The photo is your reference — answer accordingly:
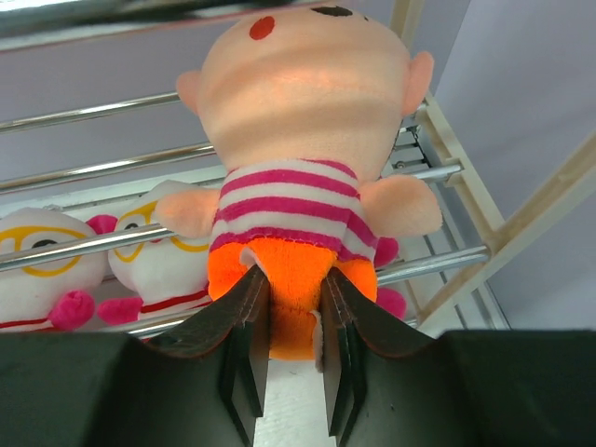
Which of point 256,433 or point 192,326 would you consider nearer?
point 192,326

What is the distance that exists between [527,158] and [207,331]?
1.201ft

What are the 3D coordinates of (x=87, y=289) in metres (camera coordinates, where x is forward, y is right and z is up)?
(0.321, -0.184, -0.059)

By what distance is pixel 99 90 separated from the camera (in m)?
0.36

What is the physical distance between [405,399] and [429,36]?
0.45 meters

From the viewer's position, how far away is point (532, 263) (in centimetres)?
36.3

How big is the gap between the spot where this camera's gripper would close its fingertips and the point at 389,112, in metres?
0.08

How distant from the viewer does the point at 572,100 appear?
0.28 m

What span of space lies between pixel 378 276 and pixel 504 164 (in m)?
0.26

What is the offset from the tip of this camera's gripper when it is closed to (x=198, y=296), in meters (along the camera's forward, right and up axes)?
(0.155, -0.078, -0.043)

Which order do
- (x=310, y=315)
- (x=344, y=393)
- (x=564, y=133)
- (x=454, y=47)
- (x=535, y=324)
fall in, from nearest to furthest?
1. (x=344, y=393)
2. (x=310, y=315)
3. (x=564, y=133)
4. (x=535, y=324)
5. (x=454, y=47)

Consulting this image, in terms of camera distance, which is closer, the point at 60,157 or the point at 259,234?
the point at 259,234

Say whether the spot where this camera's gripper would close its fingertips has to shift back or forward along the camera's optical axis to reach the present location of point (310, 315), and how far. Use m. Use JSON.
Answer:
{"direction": "back", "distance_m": 0.025}

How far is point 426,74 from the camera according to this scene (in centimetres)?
16.3

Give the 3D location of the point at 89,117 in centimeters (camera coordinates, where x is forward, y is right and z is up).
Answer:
(27.3, -15.5, 7.8)

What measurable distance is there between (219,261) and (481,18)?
382mm

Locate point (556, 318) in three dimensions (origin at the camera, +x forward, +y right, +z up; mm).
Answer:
(345, 248, -92)

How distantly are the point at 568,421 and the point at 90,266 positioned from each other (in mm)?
361

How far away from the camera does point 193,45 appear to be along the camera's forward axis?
13.45 inches

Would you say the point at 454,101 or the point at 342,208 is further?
the point at 454,101

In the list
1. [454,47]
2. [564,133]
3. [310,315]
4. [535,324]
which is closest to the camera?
[310,315]

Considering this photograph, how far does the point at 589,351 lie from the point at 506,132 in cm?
39.6

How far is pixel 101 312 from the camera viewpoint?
30.7cm

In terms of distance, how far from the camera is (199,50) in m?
0.35

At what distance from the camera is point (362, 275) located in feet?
0.46

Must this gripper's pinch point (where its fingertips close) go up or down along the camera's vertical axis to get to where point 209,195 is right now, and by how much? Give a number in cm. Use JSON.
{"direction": "up", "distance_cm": 3.1}

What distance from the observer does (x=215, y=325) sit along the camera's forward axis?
3.27 inches
